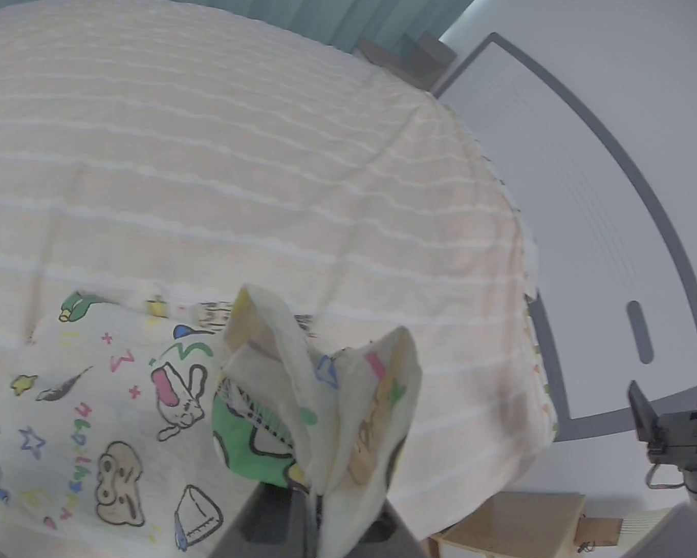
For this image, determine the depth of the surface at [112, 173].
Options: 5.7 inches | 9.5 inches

9.5 inches

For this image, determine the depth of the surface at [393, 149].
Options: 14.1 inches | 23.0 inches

23.0 inches

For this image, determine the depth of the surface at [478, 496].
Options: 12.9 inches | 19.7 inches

12.9 inches

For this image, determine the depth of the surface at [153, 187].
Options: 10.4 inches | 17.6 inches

10.4 inches

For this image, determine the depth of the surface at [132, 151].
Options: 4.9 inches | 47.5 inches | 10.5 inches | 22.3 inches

10.5 inches

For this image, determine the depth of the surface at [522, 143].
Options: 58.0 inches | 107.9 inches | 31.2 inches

31.2 inches

